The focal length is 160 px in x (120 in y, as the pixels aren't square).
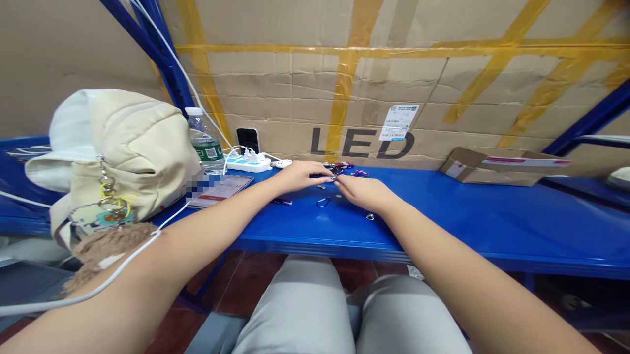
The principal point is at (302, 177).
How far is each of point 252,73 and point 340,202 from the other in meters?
0.487

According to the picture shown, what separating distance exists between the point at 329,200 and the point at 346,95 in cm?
37.8

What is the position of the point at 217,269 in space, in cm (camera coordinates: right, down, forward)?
(-43.8, 62.3, 79.5)

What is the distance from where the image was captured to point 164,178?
8.90 inches

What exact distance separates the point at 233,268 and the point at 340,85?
4.031ft

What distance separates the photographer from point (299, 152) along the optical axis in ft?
1.842

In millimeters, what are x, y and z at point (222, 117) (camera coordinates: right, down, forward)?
(-252, -252, 491)

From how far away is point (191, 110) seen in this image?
0.351m

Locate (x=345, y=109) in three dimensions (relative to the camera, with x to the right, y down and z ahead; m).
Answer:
(0.124, -0.260, 0.450)

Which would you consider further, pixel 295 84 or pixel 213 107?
pixel 213 107

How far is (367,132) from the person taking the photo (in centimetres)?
49.2

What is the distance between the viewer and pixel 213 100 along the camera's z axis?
0.458m

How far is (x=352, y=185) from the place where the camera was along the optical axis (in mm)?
295

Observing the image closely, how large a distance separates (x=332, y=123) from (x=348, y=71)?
15.8 cm

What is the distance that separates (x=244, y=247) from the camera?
255 mm

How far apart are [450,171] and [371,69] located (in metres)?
0.474

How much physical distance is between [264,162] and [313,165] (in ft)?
0.814

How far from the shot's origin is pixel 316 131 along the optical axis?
1.650 ft

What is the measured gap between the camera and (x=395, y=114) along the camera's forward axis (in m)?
0.445
